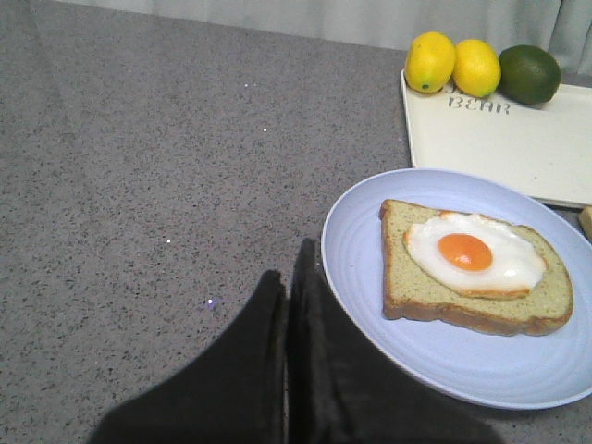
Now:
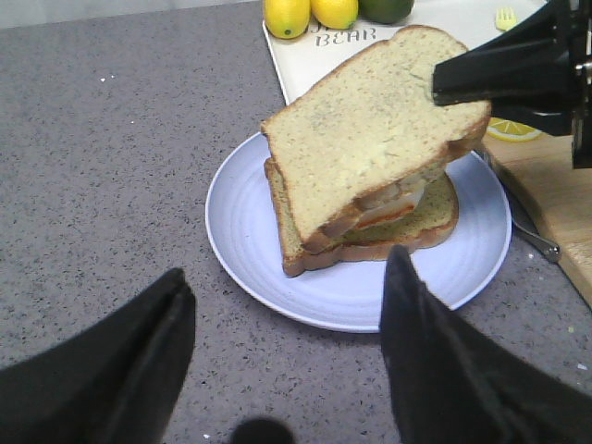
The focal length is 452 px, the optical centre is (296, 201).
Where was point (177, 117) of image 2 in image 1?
[305, 137]
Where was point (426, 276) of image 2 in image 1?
[524, 363]
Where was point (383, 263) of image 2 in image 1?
[482, 336]
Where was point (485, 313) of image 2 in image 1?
[578, 419]
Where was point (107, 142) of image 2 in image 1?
[240, 142]
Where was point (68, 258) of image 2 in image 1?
[188, 235]
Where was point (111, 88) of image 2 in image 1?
[252, 94]
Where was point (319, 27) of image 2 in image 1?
[454, 89]
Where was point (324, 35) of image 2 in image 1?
[457, 98]
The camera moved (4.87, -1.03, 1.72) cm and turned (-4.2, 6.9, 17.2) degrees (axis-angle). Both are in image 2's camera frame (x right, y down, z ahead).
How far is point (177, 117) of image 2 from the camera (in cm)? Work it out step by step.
In image 1: (305, 137)
Lens distortion: small
Corrected for the turn = (305, 137) rotated by (4.2, -6.9, -17.2) degrees = (226, 111)
Disparity in x = 226 - 177 = 49 px
Pixels from centre = 226 - 296 = -70 px
Depth = (focal length * move right - pixels from centre * move ahead) / disparity = (452 * 4.87 - (-70) * 1.72) / 49 = (2201.24 - (-120.4)) / 49 = 2321.64 / 49 = 47.4 cm
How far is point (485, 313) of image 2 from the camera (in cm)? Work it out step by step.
In image 1: (578, 419)
Lens distortion: small
Corrected for the turn = (578, 419) rotated by (4.2, -6.9, -17.2) degrees = (543, 291)
Disparity in x = 543 - 485 = 58 px
Pixels from centre = 543 - 296 = 247 px
Depth = (focal length * move right - pixels from centre * move ahead) / disparity = (452 * 4.87 - 247 * 1.72) / 58 = (2201.24 - 424.84) / 58 = 1776.4 / 58 = 30.6 cm
